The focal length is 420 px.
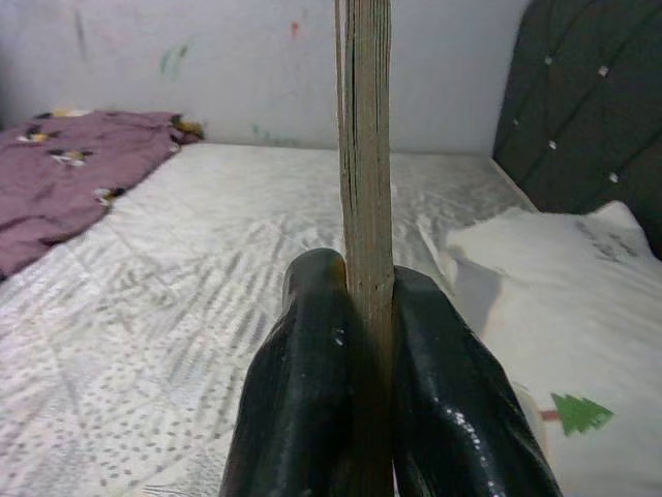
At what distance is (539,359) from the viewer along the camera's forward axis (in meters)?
0.463

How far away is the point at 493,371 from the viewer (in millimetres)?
65

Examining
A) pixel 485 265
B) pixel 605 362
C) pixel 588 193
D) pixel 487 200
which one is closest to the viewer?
pixel 605 362

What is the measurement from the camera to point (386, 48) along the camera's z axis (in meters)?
0.081

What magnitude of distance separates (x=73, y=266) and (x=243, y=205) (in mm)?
406

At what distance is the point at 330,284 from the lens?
82 millimetres

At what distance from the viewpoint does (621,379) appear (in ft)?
1.345

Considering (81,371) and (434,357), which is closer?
(434,357)

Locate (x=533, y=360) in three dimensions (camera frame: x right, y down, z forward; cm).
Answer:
(22.0, 12.5, 46.6)

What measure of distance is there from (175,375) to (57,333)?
0.223 metres

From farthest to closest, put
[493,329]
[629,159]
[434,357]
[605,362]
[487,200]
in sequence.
[487,200], [629,159], [493,329], [605,362], [434,357]

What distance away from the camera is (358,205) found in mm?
81

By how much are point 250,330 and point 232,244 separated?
28.3cm

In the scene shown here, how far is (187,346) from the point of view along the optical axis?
0.637 metres

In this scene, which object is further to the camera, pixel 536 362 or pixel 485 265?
pixel 485 265

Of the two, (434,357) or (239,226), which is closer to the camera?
(434,357)

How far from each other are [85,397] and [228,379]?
0.182 meters

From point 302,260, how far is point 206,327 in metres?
0.619

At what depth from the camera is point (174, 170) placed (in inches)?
50.83

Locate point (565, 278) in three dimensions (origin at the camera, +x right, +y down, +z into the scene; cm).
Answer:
(29.4, 3.8, 53.6)

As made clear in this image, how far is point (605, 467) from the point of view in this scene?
36.7cm

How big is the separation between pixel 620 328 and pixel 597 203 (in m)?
0.484

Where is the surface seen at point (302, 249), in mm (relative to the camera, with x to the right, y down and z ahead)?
(-67, 2, 898)
